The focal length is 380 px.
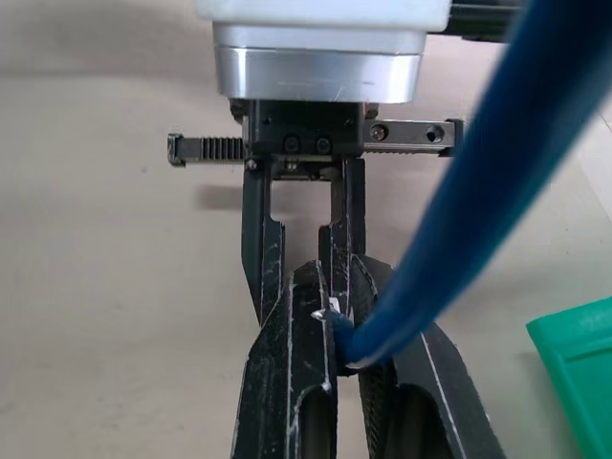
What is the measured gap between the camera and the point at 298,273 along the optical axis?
0.276 feet

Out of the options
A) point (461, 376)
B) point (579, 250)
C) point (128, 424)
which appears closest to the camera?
point (461, 376)

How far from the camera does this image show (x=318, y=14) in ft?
0.26

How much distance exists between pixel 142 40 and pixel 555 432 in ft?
0.87

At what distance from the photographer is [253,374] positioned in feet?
0.21

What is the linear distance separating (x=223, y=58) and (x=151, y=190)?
9.3cm

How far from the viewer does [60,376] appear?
128 mm

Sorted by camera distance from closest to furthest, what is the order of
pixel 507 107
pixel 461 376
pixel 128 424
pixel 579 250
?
1. pixel 507 107
2. pixel 461 376
3. pixel 128 424
4. pixel 579 250

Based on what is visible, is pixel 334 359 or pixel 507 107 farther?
pixel 334 359

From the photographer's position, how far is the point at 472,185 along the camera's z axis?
0.04 meters

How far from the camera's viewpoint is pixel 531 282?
0.540 ft

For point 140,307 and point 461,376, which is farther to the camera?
point 140,307

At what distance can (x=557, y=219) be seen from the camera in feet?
0.61

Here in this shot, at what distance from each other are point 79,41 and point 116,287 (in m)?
0.14

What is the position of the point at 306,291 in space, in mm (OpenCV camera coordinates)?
(1, 12, 76)

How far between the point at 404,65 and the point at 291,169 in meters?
0.06

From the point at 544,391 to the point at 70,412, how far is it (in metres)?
0.17

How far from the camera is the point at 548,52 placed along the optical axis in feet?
0.12

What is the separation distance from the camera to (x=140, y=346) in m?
0.14

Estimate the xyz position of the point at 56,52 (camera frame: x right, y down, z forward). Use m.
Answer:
(-0.129, -0.093, 0.196)

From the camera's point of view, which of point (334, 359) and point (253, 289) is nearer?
point (334, 359)

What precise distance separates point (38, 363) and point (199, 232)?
0.07 metres

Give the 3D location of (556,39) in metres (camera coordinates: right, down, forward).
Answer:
(0.026, -0.019, 0.038)
